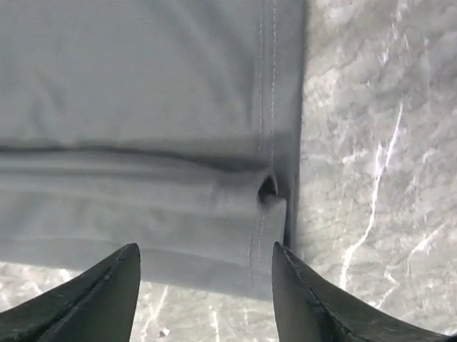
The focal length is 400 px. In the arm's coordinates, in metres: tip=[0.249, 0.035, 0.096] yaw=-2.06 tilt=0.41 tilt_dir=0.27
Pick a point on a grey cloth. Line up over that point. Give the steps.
Grey cloth: at (80, 111)
Spot straight below the gripper: (255, 155)
Gap right in the image: about -0.104 m
Gap up in the image: about 0.015 m
Image right, in the arm's axes = (cos(yaw), sin(yaw)) = (cos(-2.06), sin(-2.06)) = (-0.470, -0.883)
Image up, in the arm's axes = (-sin(yaw), cos(yaw)) = (0.883, -0.470)
Move = gap right * image right + gap up * image up = -0.104 * (-0.470, -0.883) + 0.015 * (0.883, -0.470) = (0.062, 0.085) m
New position = tip + move = (0.249, 0.035) + (0.062, 0.085) = (0.311, 0.120) m
Length of the move = sqrt(0.062^2 + 0.085^2) = 0.105 m
Lined up before moving (within 0.02 m)? 0.105 >= 0.02, so no
